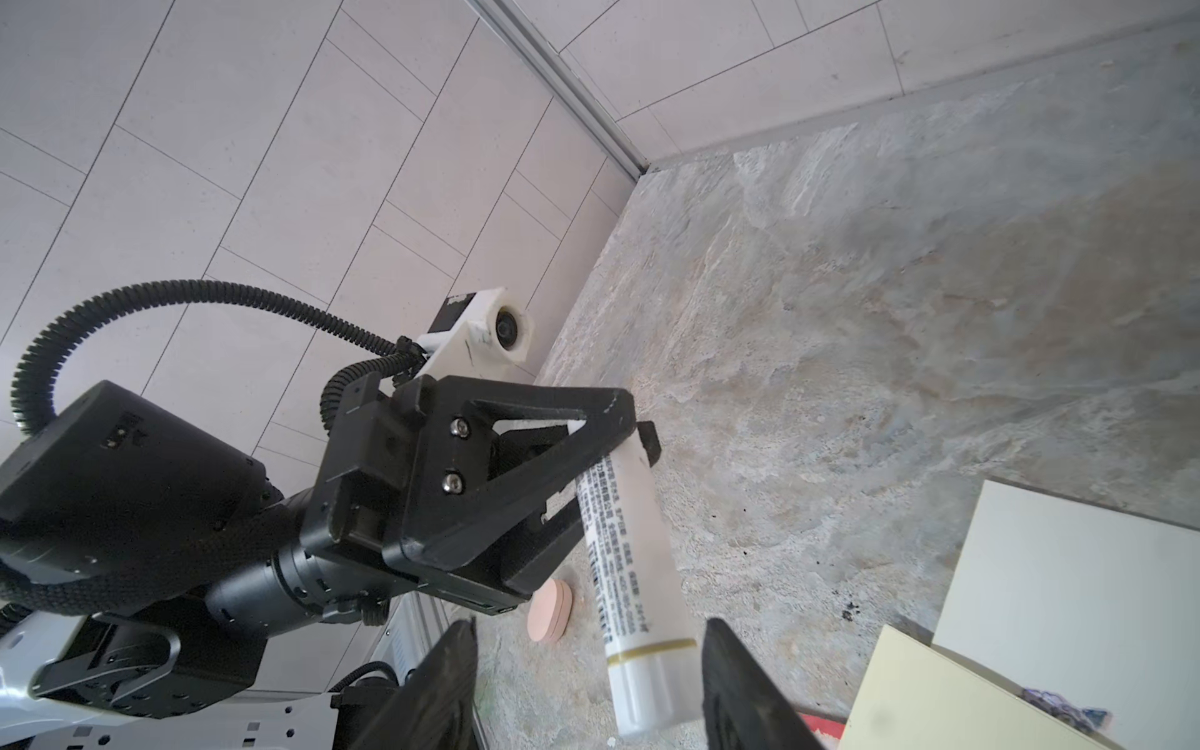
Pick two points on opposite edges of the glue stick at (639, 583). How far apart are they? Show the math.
Actual size ≈ 2.3 cm
Edges: (595, 591), (678, 577)
Size in the image = √((678 − 595)² + (591 − 577)²) = 84 px
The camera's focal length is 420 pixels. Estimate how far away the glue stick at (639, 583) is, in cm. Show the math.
Distance from the camera = focal length × actual size ÷ size in the image = 420 × 2.3 ÷ 84 = 11.5 cm
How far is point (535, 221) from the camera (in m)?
0.691
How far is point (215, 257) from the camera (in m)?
0.523
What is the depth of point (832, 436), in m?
0.313
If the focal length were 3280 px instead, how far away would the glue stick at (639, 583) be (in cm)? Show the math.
Distance from the camera = focal length × actual size ÷ size in the image = 3280 × 2.3 ÷ 84 = 89.8 cm
